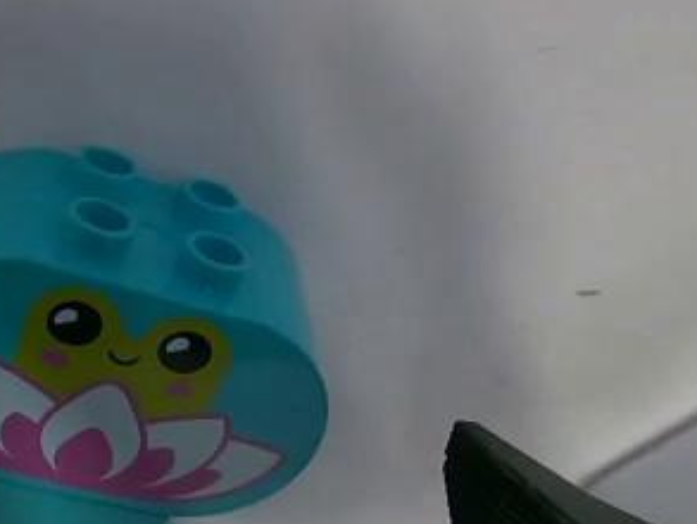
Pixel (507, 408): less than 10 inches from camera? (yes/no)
Yes.

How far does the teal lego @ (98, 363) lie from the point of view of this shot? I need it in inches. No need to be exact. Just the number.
4

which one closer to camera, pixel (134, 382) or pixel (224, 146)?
pixel (134, 382)

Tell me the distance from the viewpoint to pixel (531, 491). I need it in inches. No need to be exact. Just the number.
4

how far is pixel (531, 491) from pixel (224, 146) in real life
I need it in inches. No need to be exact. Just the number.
3

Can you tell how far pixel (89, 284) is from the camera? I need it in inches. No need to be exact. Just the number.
4

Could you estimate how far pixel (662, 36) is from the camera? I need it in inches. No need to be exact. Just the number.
6

